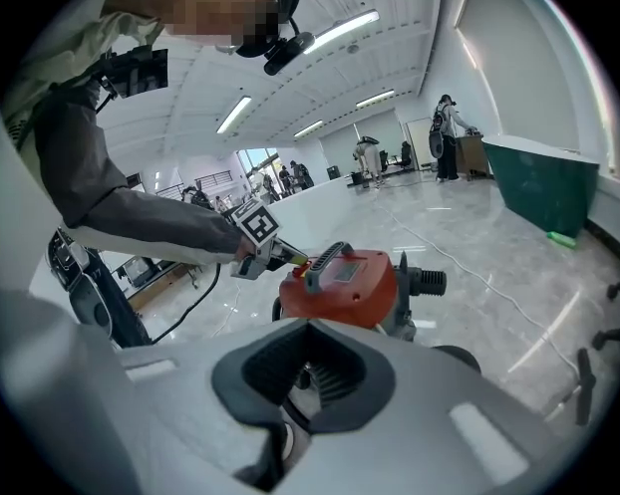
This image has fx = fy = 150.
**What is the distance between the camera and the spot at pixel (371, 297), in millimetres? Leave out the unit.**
213

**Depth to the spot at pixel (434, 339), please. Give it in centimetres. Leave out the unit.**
40.5

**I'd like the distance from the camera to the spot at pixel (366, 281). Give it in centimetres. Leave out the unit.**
24.0

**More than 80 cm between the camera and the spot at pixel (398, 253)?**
Yes.

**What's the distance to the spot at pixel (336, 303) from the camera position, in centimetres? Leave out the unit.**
22.7

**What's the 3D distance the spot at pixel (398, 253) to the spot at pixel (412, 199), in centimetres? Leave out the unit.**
142.0

